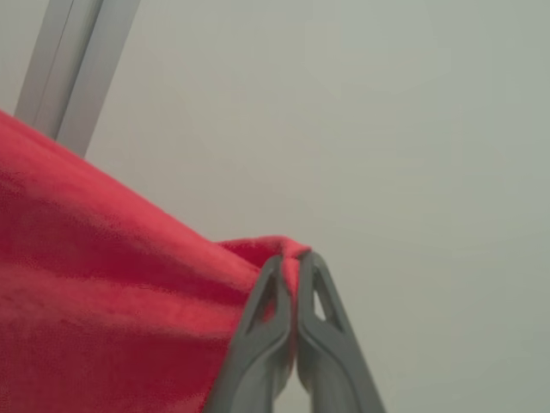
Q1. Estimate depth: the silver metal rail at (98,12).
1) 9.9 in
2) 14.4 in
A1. 2

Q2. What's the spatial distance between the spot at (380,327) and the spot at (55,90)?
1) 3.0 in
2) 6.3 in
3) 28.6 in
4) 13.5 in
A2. 4

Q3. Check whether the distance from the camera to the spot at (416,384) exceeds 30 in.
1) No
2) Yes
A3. 1

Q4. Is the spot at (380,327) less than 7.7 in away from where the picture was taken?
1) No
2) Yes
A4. 1

